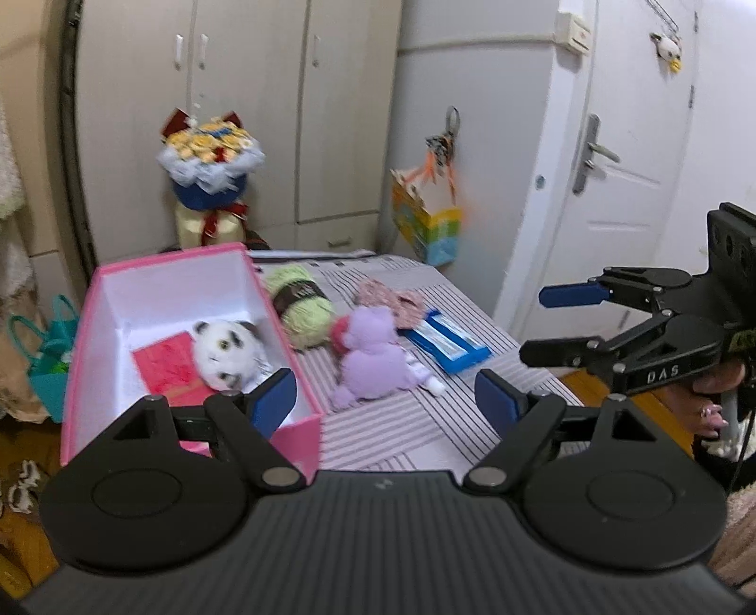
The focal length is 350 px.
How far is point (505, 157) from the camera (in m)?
0.803
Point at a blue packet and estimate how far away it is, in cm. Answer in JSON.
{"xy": [455, 349], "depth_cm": 45.0}
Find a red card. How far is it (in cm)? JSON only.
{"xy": [166, 364], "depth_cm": 37.0}
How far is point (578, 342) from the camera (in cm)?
18.1
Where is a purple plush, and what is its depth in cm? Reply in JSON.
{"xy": [373, 366], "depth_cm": 37.1}
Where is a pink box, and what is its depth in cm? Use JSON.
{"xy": [140, 302], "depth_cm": 39.0}
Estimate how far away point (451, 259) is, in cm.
105.4
